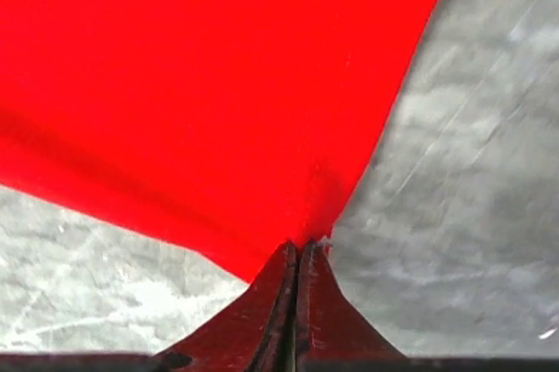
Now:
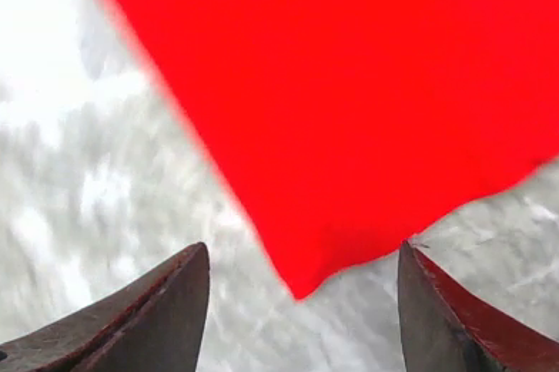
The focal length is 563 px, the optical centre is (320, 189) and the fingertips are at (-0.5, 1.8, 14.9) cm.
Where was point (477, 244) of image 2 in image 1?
[480, 146]
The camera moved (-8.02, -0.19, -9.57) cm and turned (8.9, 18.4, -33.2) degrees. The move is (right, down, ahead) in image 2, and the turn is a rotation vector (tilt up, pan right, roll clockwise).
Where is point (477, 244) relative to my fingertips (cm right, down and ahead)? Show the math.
Match in image 1: (480, 146)
Lens distortion: small
With the camera's turn undone = (480, 146) rotated by (-8.9, -18.4, 33.2) degrees = (278, 271)
Disparity in x = 278 - 477 = -199 px
Pixels from centre = 278 - 320 = -42 px
Depth = (focal length * move right - pixels from centre * move ahead) / disparity = (563 * (-8.02) - (-42) * (-9.57)) / (-199) = (-4515.26 - 401.94) / (-199) = -4917.2 / (-199) = 24.7 cm
Right of the camera = (x - centre x) * depth / focal length = (477 - 320) * 24.7 / 563 = 6.9 cm
Down from the camera = (y - centre y) * depth / focal length = (244 - 189) * 24.7 / 563 = 2.4 cm
From the fingertips = (right, down, depth) - fingertips = (6.9, 2.4, 24.7) - (-0.5, 1.8, 14.9) = (7.4, 0.6, 9.8) cm
Would the fingertips close on that exact spot? no
